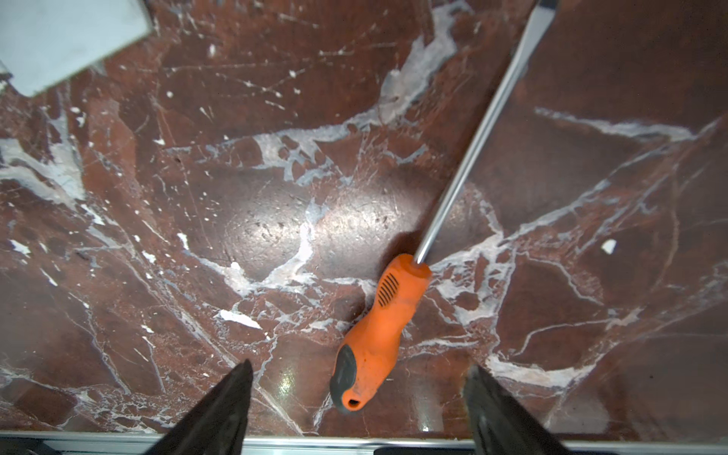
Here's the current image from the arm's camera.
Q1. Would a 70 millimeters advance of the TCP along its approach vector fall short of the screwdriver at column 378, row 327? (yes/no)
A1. no

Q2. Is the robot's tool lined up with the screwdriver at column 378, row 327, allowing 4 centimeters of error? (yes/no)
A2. yes

